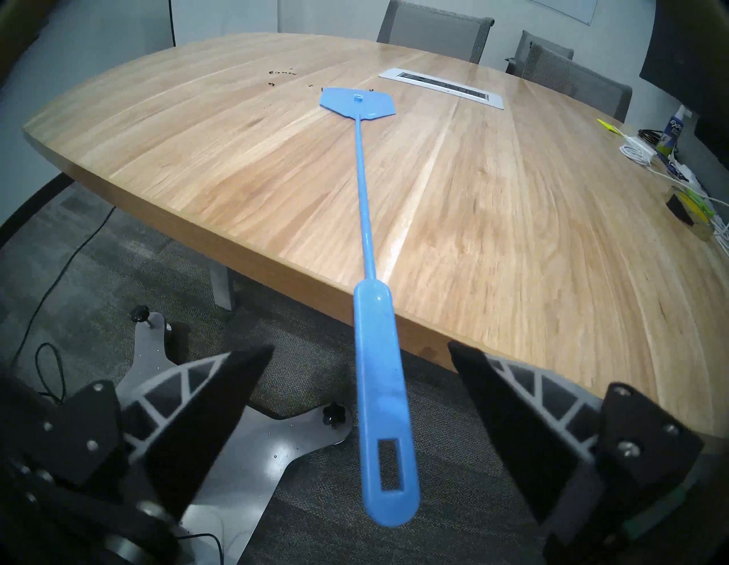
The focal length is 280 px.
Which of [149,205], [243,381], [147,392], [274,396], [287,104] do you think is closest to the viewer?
[147,392]

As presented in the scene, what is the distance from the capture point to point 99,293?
3.210 ft

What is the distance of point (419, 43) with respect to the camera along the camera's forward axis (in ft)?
3.34

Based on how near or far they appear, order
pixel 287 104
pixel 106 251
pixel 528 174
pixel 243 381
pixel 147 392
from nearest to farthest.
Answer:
pixel 147 392, pixel 243 381, pixel 528 174, pixel 287 104, pixel 106 251

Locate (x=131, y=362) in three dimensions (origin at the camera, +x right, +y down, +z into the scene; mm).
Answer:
(-781, 296, 824)

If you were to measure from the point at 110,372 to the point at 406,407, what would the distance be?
44.45 inches

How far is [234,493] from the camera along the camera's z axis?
1.867 feet

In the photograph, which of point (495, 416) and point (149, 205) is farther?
point (149, 205)

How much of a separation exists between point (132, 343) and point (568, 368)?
1.20 m

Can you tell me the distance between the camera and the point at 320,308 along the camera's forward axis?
18.3 cm

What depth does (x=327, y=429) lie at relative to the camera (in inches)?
27.23

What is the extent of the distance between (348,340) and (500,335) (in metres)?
0.84

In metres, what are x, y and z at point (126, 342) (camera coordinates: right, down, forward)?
(-0.838, 0.239, 0.869)

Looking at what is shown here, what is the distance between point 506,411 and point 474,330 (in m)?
0.08

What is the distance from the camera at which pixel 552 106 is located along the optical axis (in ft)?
1.99

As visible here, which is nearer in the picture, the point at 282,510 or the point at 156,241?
the point at 282,510

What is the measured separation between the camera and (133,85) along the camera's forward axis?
0.42 metres

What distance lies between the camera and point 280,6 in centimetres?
229.3

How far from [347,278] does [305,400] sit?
76.5cm

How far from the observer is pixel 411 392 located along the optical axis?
0.85 m

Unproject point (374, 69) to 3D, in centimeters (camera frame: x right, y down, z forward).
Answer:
(2.7, -43.2, 54.1)

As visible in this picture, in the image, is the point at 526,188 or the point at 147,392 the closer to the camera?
the point at 147,392

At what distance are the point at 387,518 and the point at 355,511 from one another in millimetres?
749
